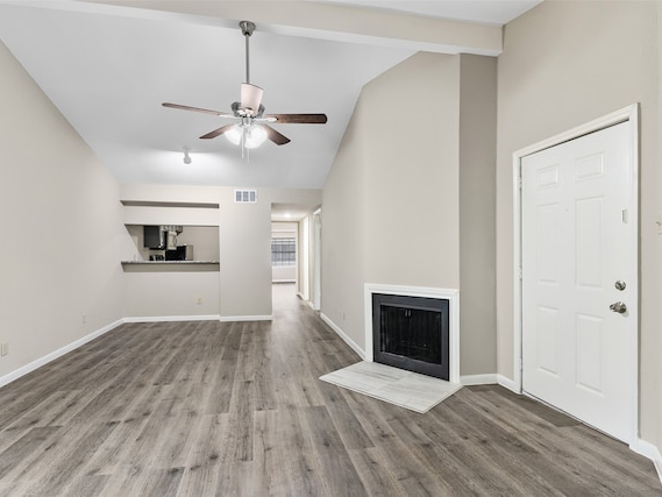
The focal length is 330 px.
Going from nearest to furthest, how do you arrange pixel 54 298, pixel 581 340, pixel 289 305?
1. pixel 581 340
2. pixel 54 298
3. pixel 289 305

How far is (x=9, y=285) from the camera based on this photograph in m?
3.03

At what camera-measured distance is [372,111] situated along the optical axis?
370 cm

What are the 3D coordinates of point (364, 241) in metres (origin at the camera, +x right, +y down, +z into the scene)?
(0.38, -0.08, 3.78)

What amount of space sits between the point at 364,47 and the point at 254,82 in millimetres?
1233

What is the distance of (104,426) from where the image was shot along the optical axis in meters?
2.28

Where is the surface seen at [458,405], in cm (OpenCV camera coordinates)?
(101, 124, 263)

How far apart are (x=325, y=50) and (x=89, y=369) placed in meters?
4.08

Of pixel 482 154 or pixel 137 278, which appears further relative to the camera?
pixel 137 278

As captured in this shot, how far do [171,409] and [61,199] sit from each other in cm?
303

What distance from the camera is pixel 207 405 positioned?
2615 millimetres

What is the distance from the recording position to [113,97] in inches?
147

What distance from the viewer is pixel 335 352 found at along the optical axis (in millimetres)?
4054

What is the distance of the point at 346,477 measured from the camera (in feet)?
5.83

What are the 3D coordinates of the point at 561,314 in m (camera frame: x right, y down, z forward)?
(1.74, 0.50, 2.53)

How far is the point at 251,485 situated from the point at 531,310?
8.07 ft

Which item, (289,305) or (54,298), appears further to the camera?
(289,305)

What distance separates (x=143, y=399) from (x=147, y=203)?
404cm

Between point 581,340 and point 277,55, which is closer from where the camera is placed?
point 581,340

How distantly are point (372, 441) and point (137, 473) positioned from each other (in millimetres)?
1376

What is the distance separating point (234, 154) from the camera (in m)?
4.97

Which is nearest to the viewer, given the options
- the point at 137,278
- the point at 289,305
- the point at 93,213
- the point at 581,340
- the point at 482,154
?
the point at 581,340

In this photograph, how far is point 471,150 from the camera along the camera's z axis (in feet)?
9.97
